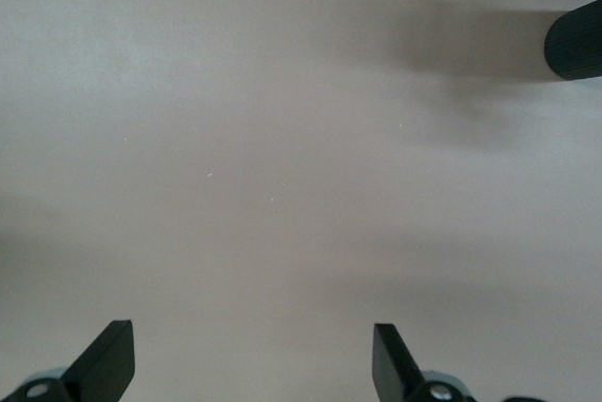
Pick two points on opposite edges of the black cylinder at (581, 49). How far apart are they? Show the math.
Actual span ≈ 9.1 cm
Opposite edges: (581, 6), (581, 78)
Span in pixels = 78 - 6 = 72 px
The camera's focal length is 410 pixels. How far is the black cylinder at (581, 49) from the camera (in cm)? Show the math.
Distance from the camera = focal length * actual span / span in pixels = 410 * 9.1 / 72 = 51.8 cm
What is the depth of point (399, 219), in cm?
60.9
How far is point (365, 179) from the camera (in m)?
0.60
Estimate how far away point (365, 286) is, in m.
0.62
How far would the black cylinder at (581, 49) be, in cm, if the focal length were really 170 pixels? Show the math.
Distance from the camera = focal length * actual span / span in pixels = 170 * 9.1 / 72 = 21.5 cm
